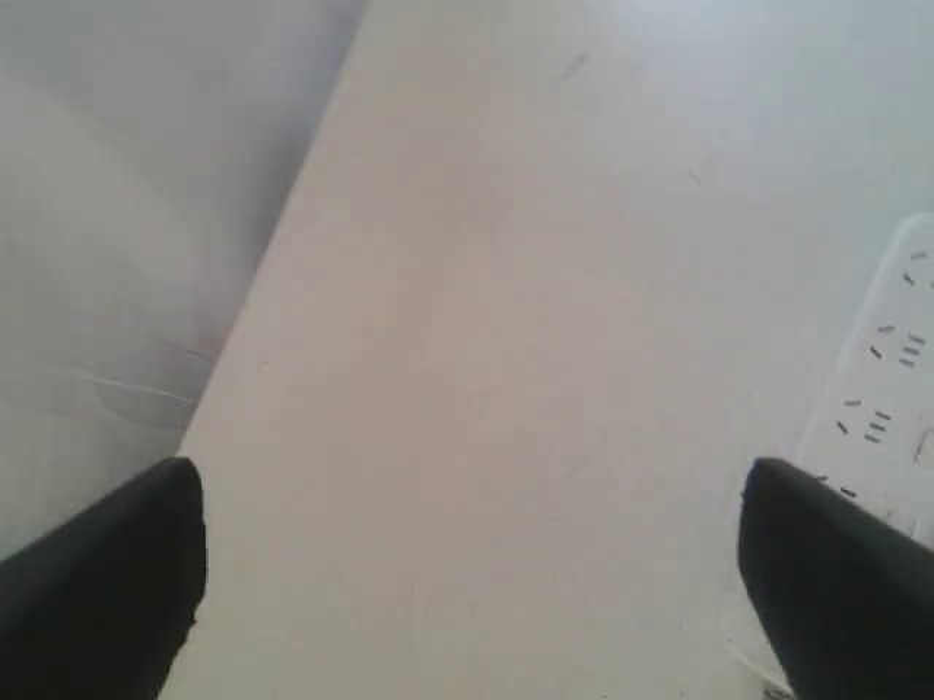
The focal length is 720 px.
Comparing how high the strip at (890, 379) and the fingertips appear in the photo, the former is higher.
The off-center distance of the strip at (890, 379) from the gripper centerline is 23 centimeters right.
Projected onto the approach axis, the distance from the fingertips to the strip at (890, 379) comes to 25 centimeters.
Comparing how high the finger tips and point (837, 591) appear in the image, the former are higher.
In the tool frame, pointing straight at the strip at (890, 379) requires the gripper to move down.
